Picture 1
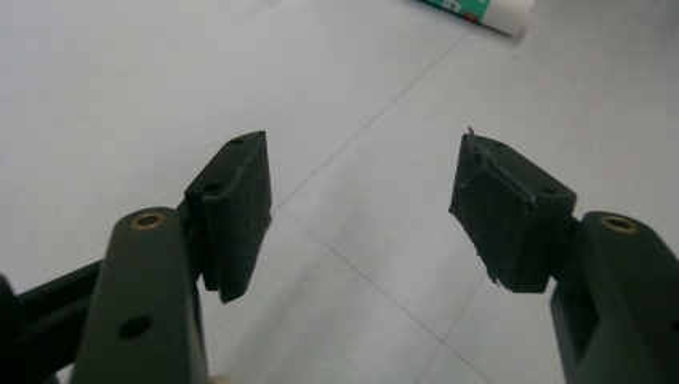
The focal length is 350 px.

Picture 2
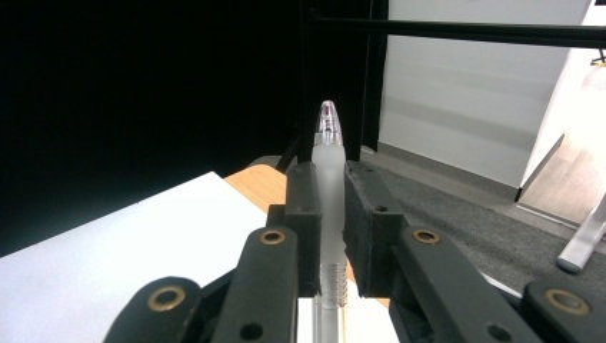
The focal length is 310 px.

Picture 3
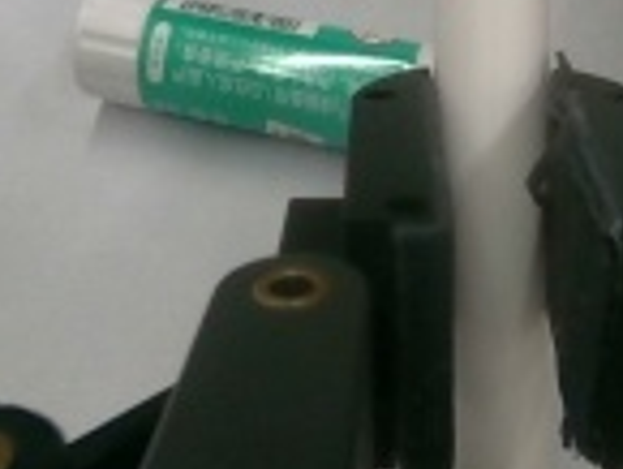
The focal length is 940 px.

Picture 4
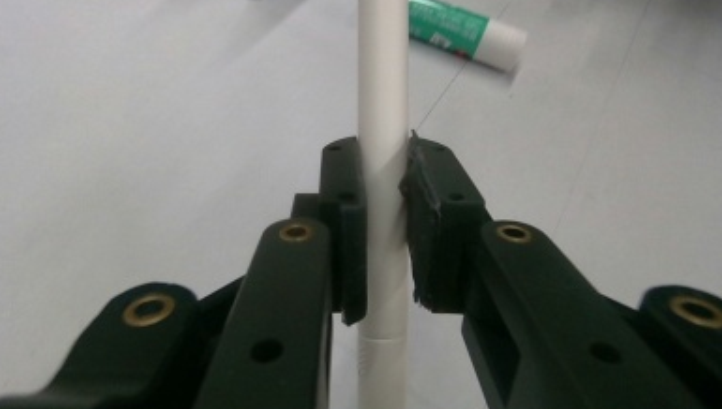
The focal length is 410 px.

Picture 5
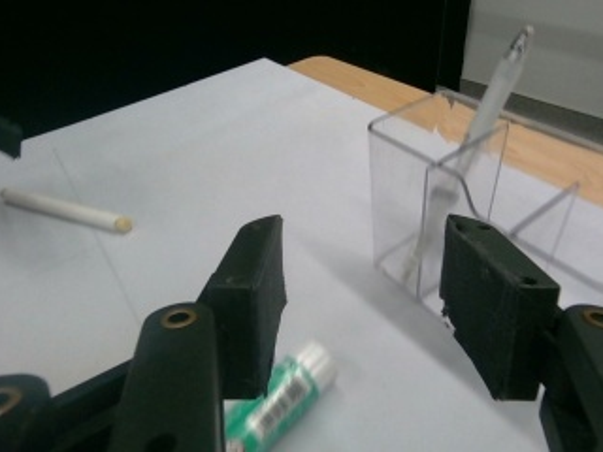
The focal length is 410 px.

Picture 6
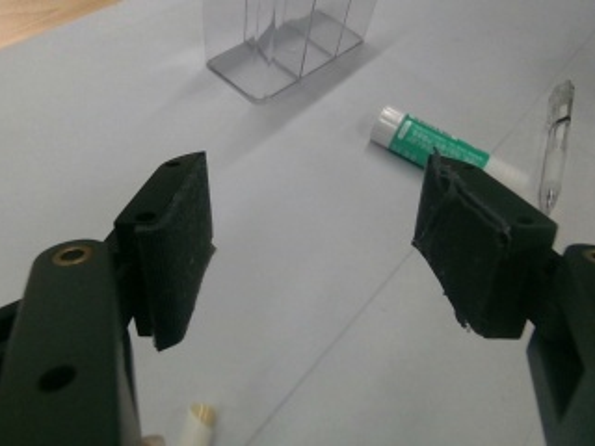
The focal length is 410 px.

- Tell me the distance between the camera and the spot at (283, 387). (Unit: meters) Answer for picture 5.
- 0.188 m
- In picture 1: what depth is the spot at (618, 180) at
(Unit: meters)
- 0.190 m
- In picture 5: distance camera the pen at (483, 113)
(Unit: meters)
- 0.197 m
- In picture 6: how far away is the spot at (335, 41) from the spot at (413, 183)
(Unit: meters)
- 0.126 m
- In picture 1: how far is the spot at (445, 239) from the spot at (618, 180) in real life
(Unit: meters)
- 0.111 m
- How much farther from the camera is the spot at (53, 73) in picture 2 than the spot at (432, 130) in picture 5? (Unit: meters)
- 0.515 m
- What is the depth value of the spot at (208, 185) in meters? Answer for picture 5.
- 0.365 m
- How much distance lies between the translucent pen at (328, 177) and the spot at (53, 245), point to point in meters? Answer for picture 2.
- 0.441 m
